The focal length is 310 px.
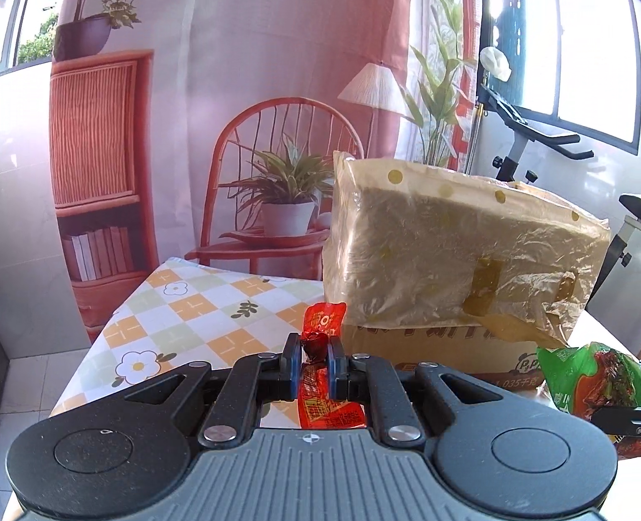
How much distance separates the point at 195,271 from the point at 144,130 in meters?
0.31

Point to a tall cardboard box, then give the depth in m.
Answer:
[451,252], 0.248 m

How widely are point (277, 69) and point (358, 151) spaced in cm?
31.9

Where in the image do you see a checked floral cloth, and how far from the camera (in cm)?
(184, 311), 43.4 cm

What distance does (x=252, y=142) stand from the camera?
0.66 metres

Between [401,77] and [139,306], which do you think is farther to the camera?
[401,77]

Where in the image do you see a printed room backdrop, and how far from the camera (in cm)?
(276,110), 65.4 cm

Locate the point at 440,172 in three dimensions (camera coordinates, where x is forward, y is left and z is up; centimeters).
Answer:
(22.8, -9.5, 6.9)

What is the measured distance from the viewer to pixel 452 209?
0.23 metres

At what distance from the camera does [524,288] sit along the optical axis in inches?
10.25

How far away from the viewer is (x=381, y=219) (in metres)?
0.24

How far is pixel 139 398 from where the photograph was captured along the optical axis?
69 millimetres

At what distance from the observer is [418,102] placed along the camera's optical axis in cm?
85.9

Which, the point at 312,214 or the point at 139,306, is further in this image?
the point at 312,214

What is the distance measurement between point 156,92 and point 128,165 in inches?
6.25

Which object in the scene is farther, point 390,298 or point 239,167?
point 239,167

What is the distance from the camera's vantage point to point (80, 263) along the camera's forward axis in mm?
532

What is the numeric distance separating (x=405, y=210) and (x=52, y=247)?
108.2cm

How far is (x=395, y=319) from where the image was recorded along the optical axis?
0.909 feet

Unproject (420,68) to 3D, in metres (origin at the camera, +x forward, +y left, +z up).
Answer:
(0.808, -0.316, 0.599)

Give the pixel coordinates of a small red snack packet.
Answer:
[323,321]
